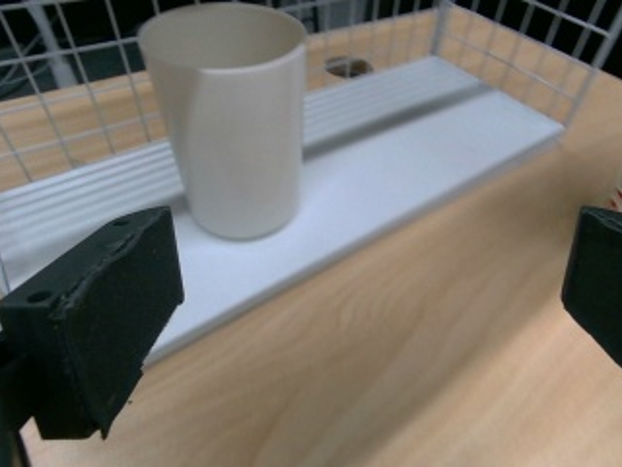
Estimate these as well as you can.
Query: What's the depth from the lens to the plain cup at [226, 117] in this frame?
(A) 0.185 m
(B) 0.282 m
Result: (A)
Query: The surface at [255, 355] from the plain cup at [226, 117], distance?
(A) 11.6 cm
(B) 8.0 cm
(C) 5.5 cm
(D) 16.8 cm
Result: (A)
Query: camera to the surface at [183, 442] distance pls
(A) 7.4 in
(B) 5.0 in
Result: (A)
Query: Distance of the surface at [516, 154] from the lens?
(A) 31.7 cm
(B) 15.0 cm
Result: (A)
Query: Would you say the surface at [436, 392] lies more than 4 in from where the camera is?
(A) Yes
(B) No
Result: (A)
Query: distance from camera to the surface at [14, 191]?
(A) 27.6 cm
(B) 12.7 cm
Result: (A)
